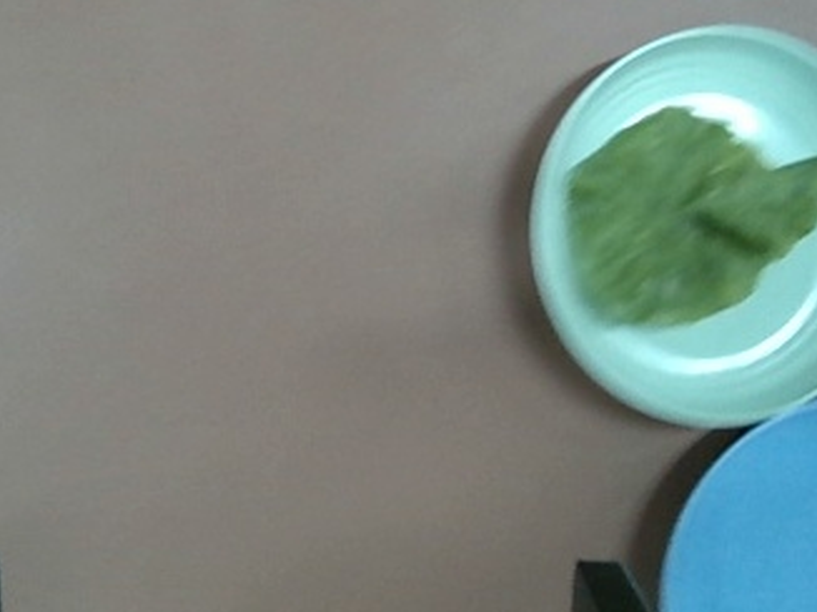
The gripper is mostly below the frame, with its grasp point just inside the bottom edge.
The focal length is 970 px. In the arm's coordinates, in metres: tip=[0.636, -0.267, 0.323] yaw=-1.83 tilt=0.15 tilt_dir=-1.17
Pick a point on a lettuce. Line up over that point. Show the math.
Lettuce: at (687, 211)
Spot straight below the gripper: (254, 364)
Offset right in the image ~ 0.224 m
Offset up in the image ~ 0.073 m
Image right, in the arm's axes = (cos(yaw), sin(yaw)) = (cos(-1.83), sin(-1.83)) = (-0.256, -0.967)
Image up, in the arm's axes = (-sin(yaw), cos(yaw)) = (0.967, -0.256)
Move = offset right * image right + offset up * image up = 0.224 * (-0.256, -0.967) + 0.073 * (0.967, -0.256) = (0.013, -0.235) m
Goal = tip + move = (0.636, -0.267) + (0.013, -0.235) = (0.649, -0.502) m
Distance to move = sqrt(0.013**2 + (-0.235)**2) = 0.235 m
Lined up already (within 0.02 m)? 0.235 >= 0.02, so no
